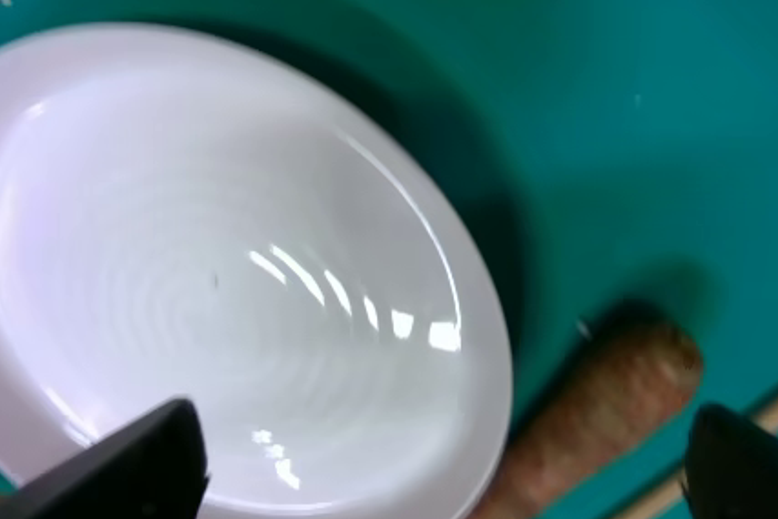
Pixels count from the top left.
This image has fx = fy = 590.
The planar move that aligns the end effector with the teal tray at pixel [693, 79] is 61 mm right and 42 mm up.
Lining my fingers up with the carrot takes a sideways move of 48 mm right.
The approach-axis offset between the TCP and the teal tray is 73 mm.
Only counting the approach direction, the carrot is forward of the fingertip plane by 46 mm.
